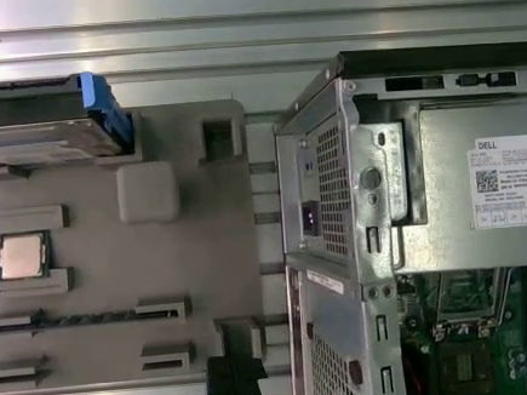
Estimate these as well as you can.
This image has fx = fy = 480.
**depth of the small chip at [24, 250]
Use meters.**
Approximately 0.357 meters

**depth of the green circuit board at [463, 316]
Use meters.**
Approximately 0.357 meters

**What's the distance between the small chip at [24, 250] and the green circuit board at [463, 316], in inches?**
Approximately 13.0 inches

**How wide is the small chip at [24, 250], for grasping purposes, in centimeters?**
Approximately 3.3 centimeters

